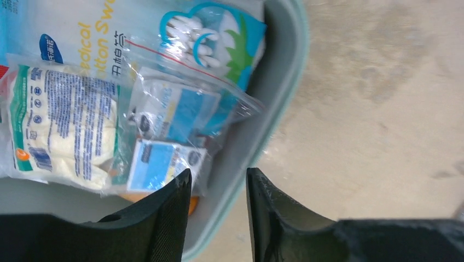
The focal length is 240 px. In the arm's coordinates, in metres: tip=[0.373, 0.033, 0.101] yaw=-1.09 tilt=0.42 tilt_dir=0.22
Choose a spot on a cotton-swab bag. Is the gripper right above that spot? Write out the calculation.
Cotton-swab bag: at (208, 38)
Spot straight below the gripper: (219, 145)
Gap right in the image ≈ -0.006 m
Gap up in the image ≈ 0.077 m
Image right, in the arm's axes = (cos(yaw), sin(yaw)) = (cos(-1.09), sin(-1.09)) = (0.462, -0.887)
Image up, in the arm's axes = (-sin(yaw), cos(yaw)) = (0.887, 0.462)
Move = gap right × image right + gap up × image up = -0.006 × (0.462, -0.887) + 0.077 × (0.887, 0.462) = (0.066, 0.041) m
New position = tip + move = (0.373, 0.033) + (0.066, 0.041) = (0.439, 0.074) m
Distance to move = √(0.066² + 0.041²) = 0.078 m
Lined up (within 0.02 m)? 0.078 ≥ 0.02, so no
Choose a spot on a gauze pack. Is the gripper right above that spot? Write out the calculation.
Gauze pack: at (65, 125)
Spot straight below the gripper: (219, 145)
Gap right in the image ≈ -0.106 m
Gap up in the image ≈ 0.021 m
Image right, in the arm's axes = (cos(yaw), sin(yaw)) = (cos(-1.09), sin(-1.09)) = (0.462, -0.887)
Image up, in the arm's axes = (-sin(yaw), cos(yaw)) = (0.887, 0.462)
Move = gap right × image right + gap up × image up = -0.106 × (0.462, -0.887) + 0.021 × (0.887, 0.462) = (-0.030, 0.104) m
New position = tip + move = (0.373, 0.033) + (-0.030, 0.104) = (0.343, 0.137) m
Distance to move = √((-0.030)² + 0.104²) = 0.108 m
Lined up (within 0.02 m)? 0.108 ≥ 0.02, so no
